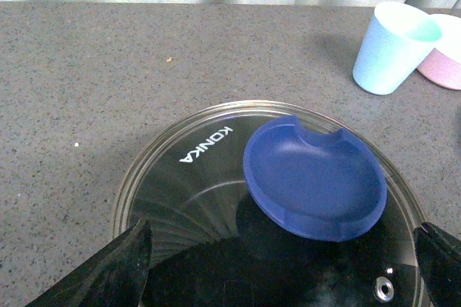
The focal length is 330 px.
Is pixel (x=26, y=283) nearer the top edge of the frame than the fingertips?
no
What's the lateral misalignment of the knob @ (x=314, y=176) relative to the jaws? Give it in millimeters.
18 to the right
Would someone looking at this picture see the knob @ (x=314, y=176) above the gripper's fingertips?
yes
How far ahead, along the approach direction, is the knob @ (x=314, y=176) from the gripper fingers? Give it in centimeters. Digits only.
3.9
